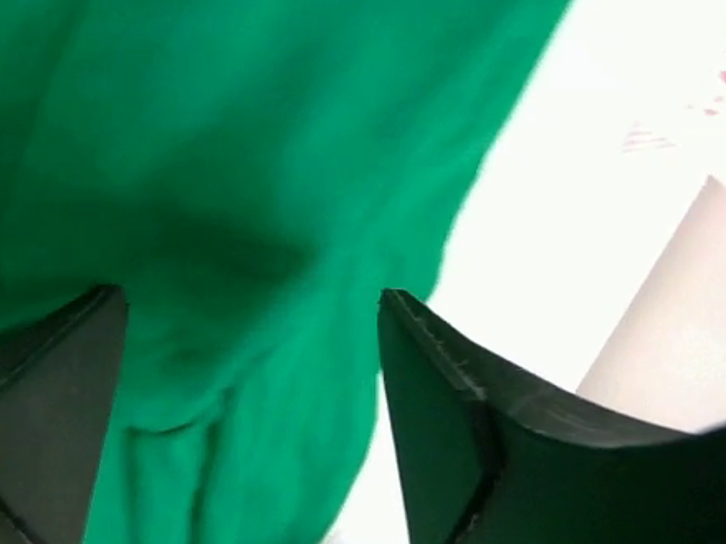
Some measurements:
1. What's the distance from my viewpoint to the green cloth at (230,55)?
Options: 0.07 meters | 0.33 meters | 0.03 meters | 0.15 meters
0.15 meters
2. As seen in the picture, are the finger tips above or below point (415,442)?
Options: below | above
above
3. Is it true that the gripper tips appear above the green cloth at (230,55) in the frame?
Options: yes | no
no
